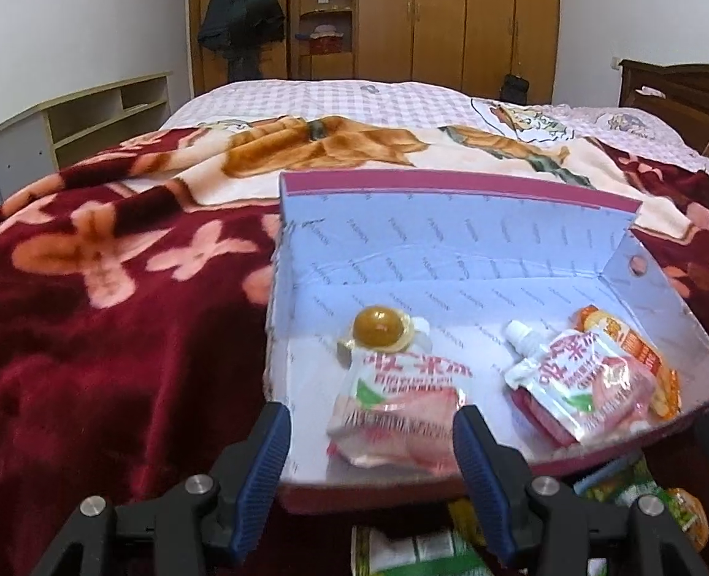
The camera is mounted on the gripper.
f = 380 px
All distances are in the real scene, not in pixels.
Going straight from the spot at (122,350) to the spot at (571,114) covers 1758 mm.
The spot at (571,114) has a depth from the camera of 1321 mm.
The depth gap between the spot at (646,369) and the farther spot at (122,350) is 44 mm.
